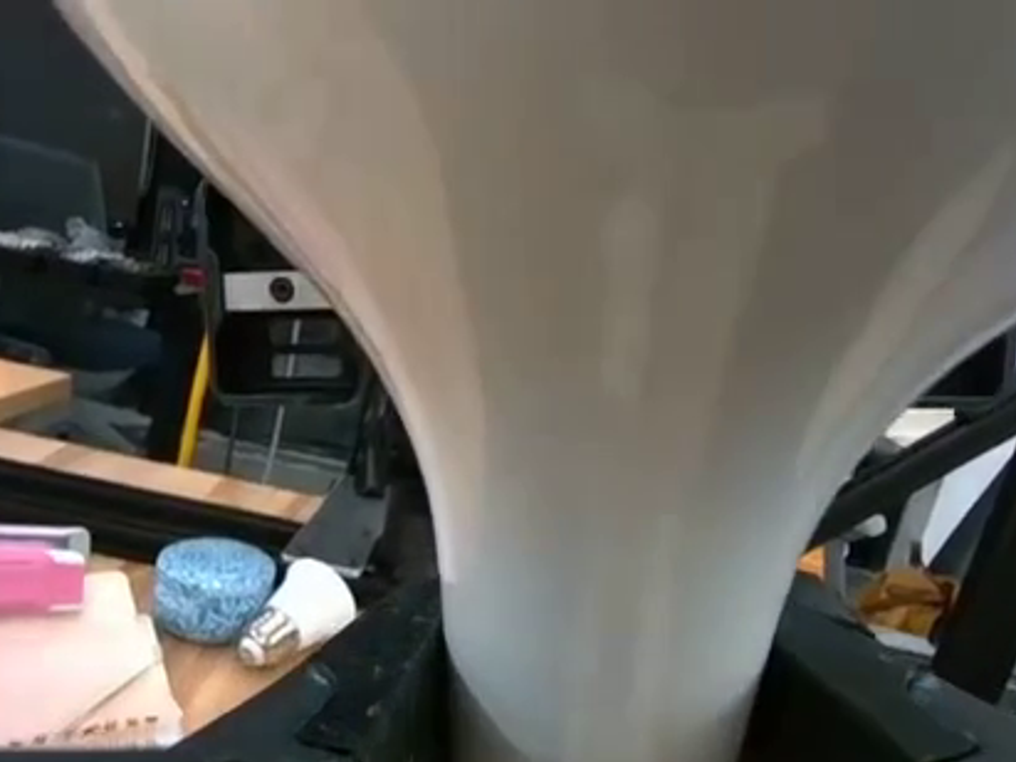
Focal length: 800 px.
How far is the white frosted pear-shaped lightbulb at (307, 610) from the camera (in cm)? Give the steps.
Actual span: about 5.8 cm
Edges: (270, 663), (335, 573)
Span in the image = sqrt((335 - 270)^2 + (663 - 573)^2) = 111 px
Distance from the camera = focal length * actual span / span in the image = 800 * 5.8 / 111 = 41.8 cm
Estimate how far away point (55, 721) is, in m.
0.325
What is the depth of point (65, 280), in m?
1.802
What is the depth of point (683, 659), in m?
0.073
